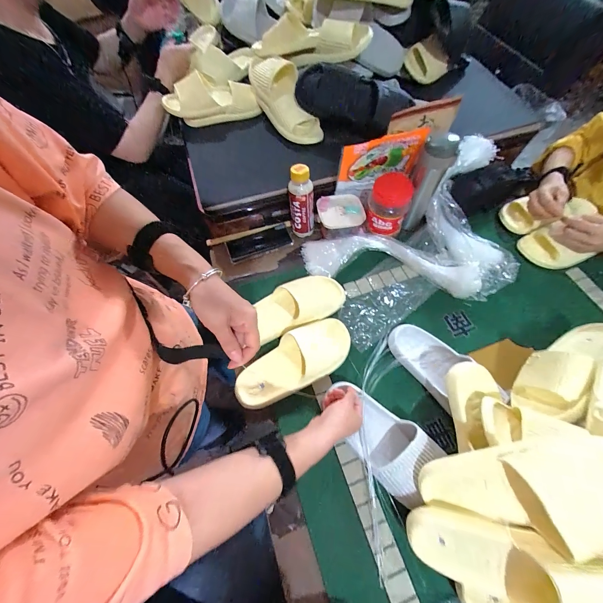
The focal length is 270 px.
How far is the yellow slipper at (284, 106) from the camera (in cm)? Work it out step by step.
Edges: (265, 58), (302, 145)
Real size across the line of sight ≈ 25.0 cm
Size in the image = √((302 - 265)² + (145 - 58)²) = 95 px
Depth = focal length × real size / size in the image = 270 × 25.0 / 95 = 71.1 cm
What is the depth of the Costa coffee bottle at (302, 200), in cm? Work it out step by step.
Edges: (299, 163), (303, 237)
Real size across the line of sight ≈ 18.0 cm
Size in the image = √((303 - 299)² + (237 - 163)²) = 74 px
Depth = focal length × real size / size in the image = 270 × 18.0 / 74 = 65.7 cm
